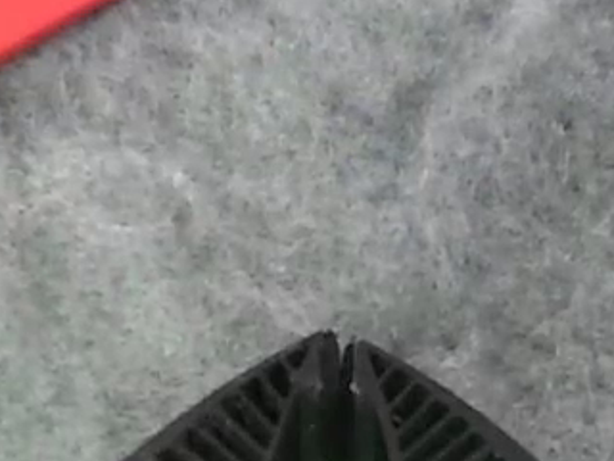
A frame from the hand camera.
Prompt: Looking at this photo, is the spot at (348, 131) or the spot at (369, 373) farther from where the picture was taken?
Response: the spot at (348, 131)

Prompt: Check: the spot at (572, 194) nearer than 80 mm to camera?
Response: no

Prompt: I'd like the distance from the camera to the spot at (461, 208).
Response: ~147 mm

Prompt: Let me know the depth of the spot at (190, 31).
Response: ~146 mm

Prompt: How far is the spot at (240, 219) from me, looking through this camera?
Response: ~144 mm

